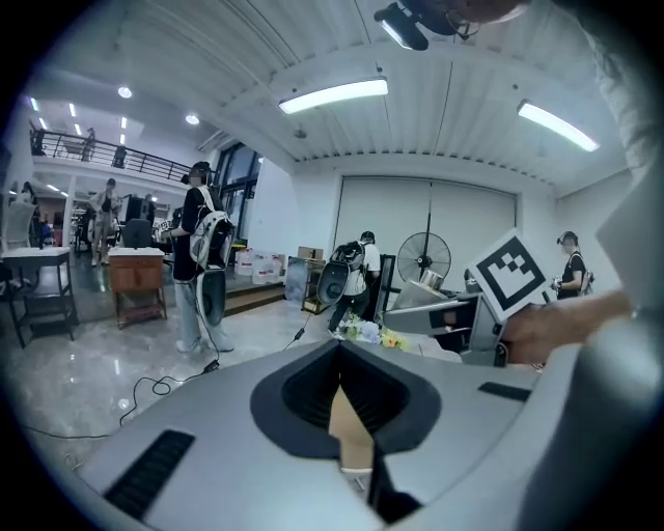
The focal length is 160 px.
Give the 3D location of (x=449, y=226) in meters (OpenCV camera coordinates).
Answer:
(2.019, -0.652, 2.301)

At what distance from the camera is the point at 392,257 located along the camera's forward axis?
187.6 centimetres

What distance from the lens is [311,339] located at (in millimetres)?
1609

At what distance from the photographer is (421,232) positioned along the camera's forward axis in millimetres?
1911

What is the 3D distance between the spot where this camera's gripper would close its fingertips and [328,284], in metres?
1.523

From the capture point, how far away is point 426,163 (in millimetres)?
2158

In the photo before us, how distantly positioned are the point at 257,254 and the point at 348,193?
2136mm

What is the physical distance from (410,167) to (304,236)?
2.378 meters

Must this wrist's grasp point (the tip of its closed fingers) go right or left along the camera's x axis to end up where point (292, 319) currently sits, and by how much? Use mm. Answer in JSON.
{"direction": "left", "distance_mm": 550}

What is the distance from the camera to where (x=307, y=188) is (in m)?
3.112

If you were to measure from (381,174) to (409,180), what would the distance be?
1.754ft

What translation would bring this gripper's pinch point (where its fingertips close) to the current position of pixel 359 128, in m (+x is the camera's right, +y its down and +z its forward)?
(0.388, -2.070, 1.757)

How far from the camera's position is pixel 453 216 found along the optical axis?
226.1cm

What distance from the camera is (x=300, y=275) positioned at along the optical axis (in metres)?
2.558

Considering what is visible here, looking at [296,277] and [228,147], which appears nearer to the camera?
[296,277]

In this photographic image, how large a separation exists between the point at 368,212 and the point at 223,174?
5.803m

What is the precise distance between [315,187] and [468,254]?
314.7cm

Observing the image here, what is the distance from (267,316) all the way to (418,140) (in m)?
3.384

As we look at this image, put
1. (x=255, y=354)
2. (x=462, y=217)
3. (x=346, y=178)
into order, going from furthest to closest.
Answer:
(x=346, y=178)
(x=462, y=217)
(x=255, y=354)

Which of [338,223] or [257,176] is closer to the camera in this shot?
[338,223]

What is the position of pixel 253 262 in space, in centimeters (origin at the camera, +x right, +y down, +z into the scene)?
(-148.4, -2.7, 276.6)

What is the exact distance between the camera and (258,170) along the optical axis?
4.064 metres

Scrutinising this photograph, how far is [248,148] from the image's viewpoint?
14.190 ft

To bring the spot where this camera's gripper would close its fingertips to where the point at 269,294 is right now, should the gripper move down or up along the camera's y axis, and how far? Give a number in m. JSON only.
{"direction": "down", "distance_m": 0.462}

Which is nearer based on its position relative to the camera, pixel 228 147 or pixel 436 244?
pixel 436 244

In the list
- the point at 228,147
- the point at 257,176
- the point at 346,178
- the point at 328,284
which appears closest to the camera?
the point at 328,284

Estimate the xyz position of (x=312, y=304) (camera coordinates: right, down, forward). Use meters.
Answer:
(-0.299, 0.606, 2.308)
